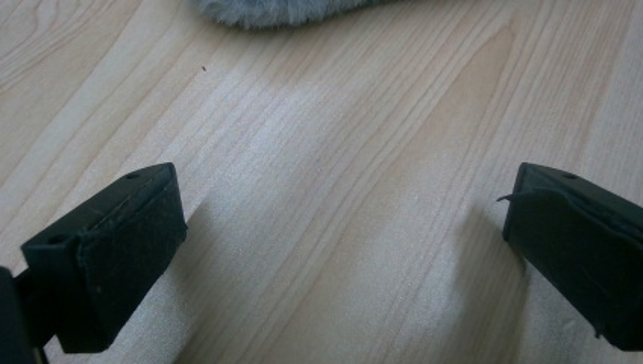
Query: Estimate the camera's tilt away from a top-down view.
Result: 23 degrees
